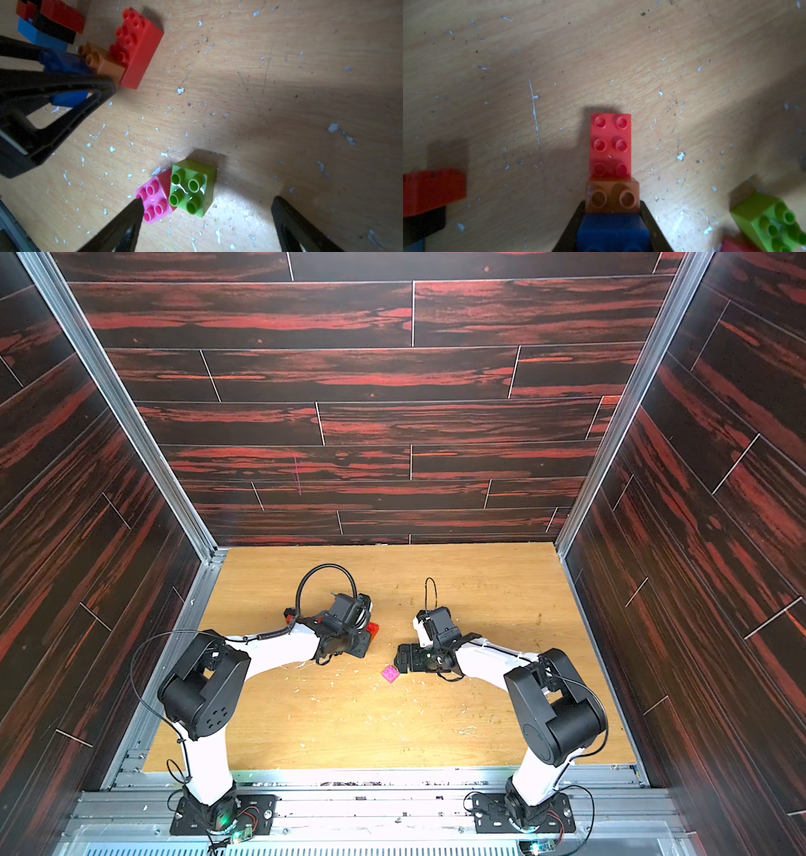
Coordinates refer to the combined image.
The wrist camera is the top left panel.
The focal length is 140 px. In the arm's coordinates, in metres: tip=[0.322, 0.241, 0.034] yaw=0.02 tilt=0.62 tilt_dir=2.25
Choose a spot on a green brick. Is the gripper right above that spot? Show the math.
Green brick: at (192, 187)
Going straight down, the gripper lands at: (210, 196)
Gap right in the image: about -0.011 m
Gap up in the image: about 0.008 m
Image right, in the arm's axes = (cos(yaw), sin(yaw)) = (cos(0.02), sin(0.02)) = (1.000, 0.020)
Image up, in the arm's axes = (-sin(yaw), cos(yaw)) = (-0.020, 1.000)
Move = gap right * image right + gap up * image up = -0.011 * (1.000, 0.020) + 0.008 * (-0.020, 1.000) = (-0.011, 0.008) m
Target = tip + move = (0.322, 0.241) + (-0.011, 0.008) = (0.311, 0.249) m
Distance to move = sqrt((-0.011)^2 + 0.008^2) = 0.014 m
Lined up (within 0.02 m)? 0.014 < 0.02, so yes
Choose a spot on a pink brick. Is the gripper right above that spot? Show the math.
Pink brick: at (153, 202)
Going straight down, the gripper lands at: (210, 196)
Gap right in the image: about -0.052 m
Gap up in the image: about -0.012 m
Image right, in the arm's axes = (cos(yaw), sin(yaw)) = (cos(0.02), sin(0.02)) = (1.000, 0.020)
Image up, in the arm's axes = (-sin(yaw), cos(yaw)) = (-0.020, 1.000)
Move = gap right * image right + gap up * image up = -0.052 * (1.000, 0.020) + (-0.012) * (-0.020, 1.000) = (-0.052, -0.013) m
Target = tip + move = (0.322, 0.241) + (-0.052, -0.013) = (0.270, 0.228) m
Distance to move = sqrt((-0.052)^2 + (-0.013)^2) = 0.054 m
Lined up (within 0.02 m)? 0.054 >= 0.02, so no
